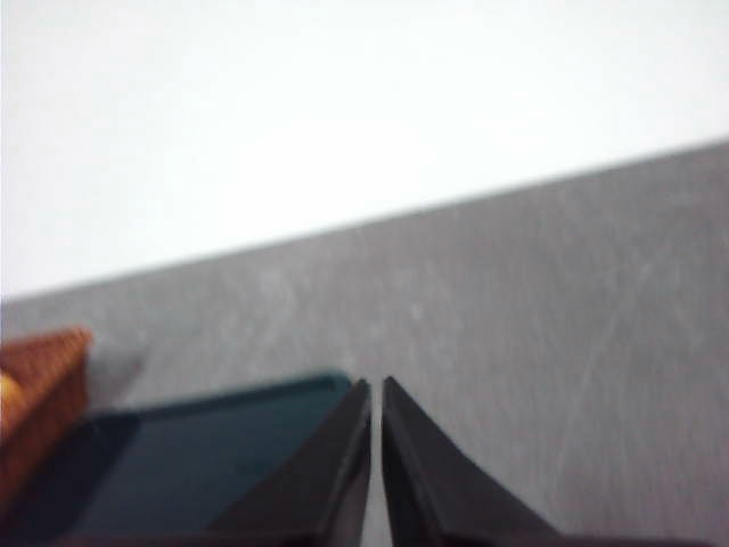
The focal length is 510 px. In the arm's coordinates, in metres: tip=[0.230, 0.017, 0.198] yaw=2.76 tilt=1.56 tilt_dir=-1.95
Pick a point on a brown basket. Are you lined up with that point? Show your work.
Brown basket: pixel (39, 424)
Going straight down, the gripper lands: below the image
Offset right in the image ≈ -0.330 m
Offset up in the image ≈ 0.250 m
Image right, in the arm's axes = (cos(yaw), sin(yaw)) = (cos(2.76), sin(2.76)) = (-0.928, 0.372)
Image up, in the arm's axes = (-sin(yaw), cos(yaw)) = (-0.372, -0.928)
Move = offset right × image right + offset up × image up = -0.330 × (-0.928, 0.372) + 0.250 × (-0.372, -0.928) = (0.213, -0.355) m
Target = tip + move = (0.230, 0.017) + (0.213, -0.355) = (0.443, -0.338) m
Distance to move = √(0.213² + (-0.355)²) = 0.414 m
Lined up (within 0.02 m)? 0.414 ≥ 0.02, so no
